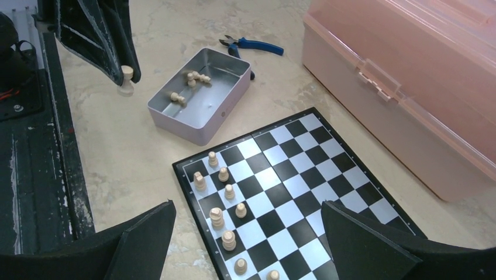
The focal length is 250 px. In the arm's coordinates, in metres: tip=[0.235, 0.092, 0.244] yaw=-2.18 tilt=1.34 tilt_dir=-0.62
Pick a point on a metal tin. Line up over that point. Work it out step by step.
Metal tin: at (199, 111)
Going straight down, the gripper lands at: (242, 262)
Gap right in the picture ≈ -0.083 m
Gap up in the picture ≈ 0.278 m
Picture right, in the arm's axes = (cos(yaw), sin(yaw)) = (cos(-2.18), sin(-2.18)) = (-0.572, -0.820)
Picture up, in the arm's axes = (-sin(yaw), cos(yaw)) = (0.820, -0.572)
Move = gap right × picture right + gap up × picture up = -0.083 × (-0.572, -0.820) + 0.278 × (0.820, -0.572) = (0.275, -0.091) m
New position = tip + move = (0.235, 0.092) + (0.275, -0.091) = (0.510, 0.001) m
Distance to move = √(0.275² + (-0.091)²) = 0.290 m
Lined up already (within 0.02 m)? 0.290 ≥ 0.02, so no
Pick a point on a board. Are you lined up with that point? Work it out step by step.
Board: at (328, 169)
Going straight down, the gripper lands at: (242, 262)
Gap right in the picture ≈ 0.140 m
Gap up in the picture ≈ 0.145 m
Picture right, in the arm's axes = (cos(yaw), sin(yaw)) = (cos(-2.18), sin(-2.18)) = (-0.572, -0.820)
Picture up, in the arm's axes = (-sin(yaw), cos(yaw)) = (0.820, -0.572)
Move = gap right × picture right + gap up × picture up = 0.140 × (-0.572, -0.820) + 0.145 × (0.820, -0.572) = (0.039, -0.198) m
New position = tip + move = (0.235, 0.092) + (0.039, -0.198) = (0.274, -0.106) m
Distance to move = √(0.039² + (-0.198)²) = 0.202 m
Lined up (within 0.02 m)? 0.202 ≥ 0.02, so no
